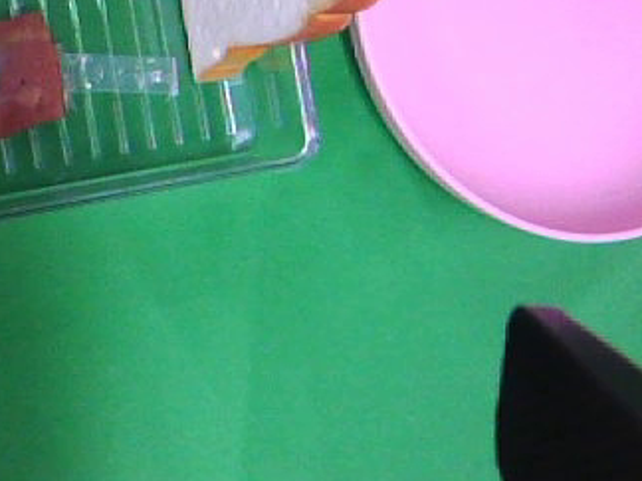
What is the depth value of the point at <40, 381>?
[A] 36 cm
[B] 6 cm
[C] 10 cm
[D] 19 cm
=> A
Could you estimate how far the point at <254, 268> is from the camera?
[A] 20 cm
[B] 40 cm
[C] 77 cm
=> B
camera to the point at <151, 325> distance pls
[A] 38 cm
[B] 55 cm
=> A
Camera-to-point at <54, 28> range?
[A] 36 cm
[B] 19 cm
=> A
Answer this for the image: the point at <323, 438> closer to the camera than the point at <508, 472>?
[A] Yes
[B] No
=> B
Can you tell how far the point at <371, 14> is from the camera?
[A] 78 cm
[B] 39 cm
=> B
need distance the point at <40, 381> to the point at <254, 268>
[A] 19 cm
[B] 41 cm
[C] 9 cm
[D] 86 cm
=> C
